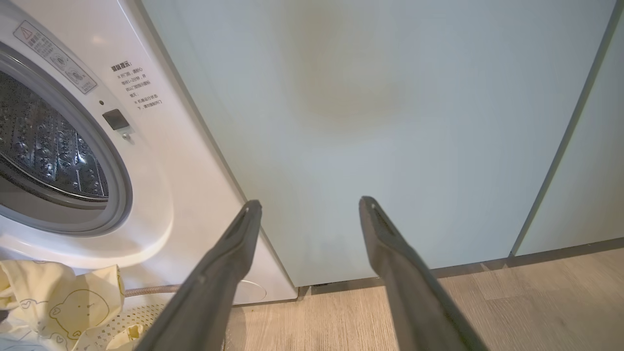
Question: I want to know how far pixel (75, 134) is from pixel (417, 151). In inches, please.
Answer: I'd say 18.0in.

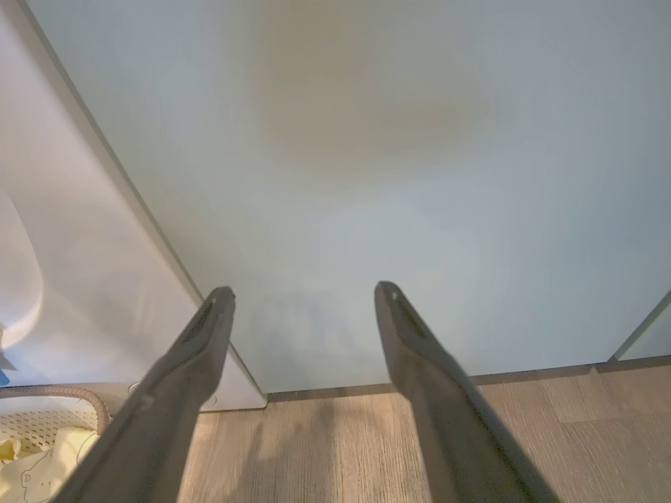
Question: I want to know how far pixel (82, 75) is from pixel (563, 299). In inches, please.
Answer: I'd say 15.5in.

